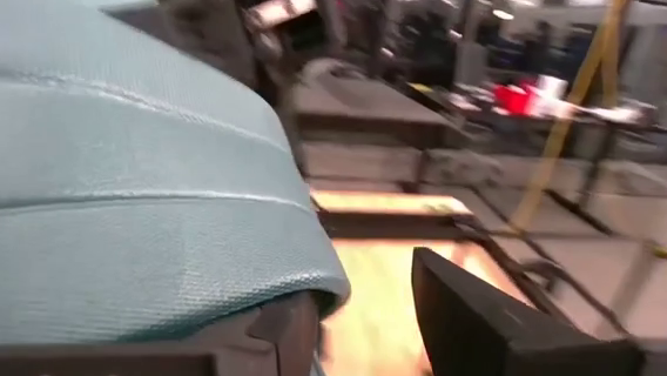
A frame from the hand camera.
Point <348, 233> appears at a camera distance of 65 cm.
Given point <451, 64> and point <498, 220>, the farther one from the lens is point <451, 64>.
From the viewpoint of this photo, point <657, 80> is 394 cm away.
